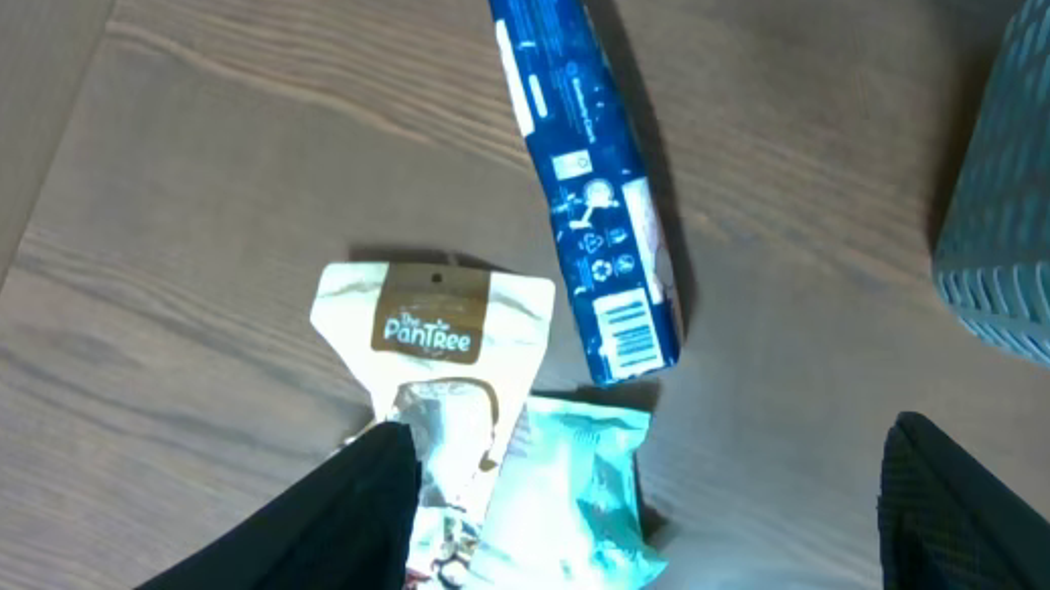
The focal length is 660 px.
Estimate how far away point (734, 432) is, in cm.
43.4
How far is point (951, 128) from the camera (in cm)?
43.9
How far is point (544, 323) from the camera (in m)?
0.452
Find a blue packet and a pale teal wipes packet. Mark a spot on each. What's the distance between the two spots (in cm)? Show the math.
Blue packet: pixel (617, 266), depth ≈ 38.2 cm
Pale teal wipes packet: pixel (562, 540), depth ≈ 40.2 cm
Difference across the image ≈ 17.2 cm
Depth difference = 40.2 - 38.2 = 2.0 cm
Distance = sqrt(difference across the image^2 + depth difference^2) = sqrt(17.2^2 + 2.0^2) = 17.3 cm
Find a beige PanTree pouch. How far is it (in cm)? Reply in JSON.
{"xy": [436, 329], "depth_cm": 42.3}
